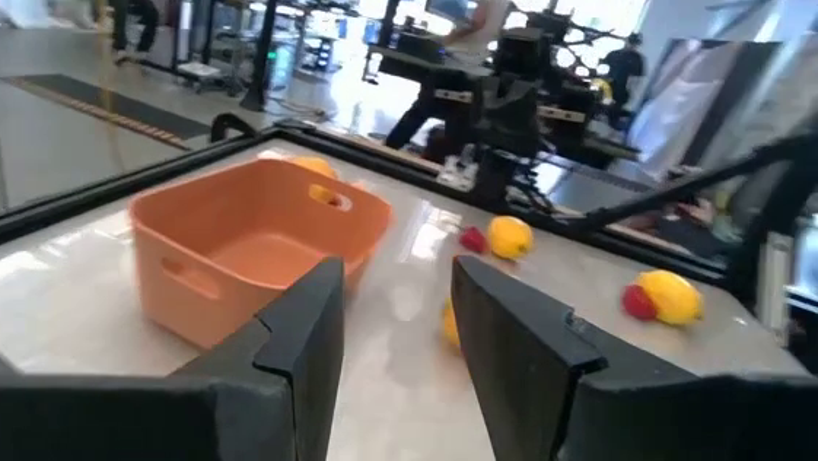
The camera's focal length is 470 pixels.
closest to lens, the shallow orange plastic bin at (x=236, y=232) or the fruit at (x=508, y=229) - The shallow orange plastic bin.
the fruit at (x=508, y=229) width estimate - 2.1 in.
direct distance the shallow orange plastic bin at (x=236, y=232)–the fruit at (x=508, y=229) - 12.6 in.
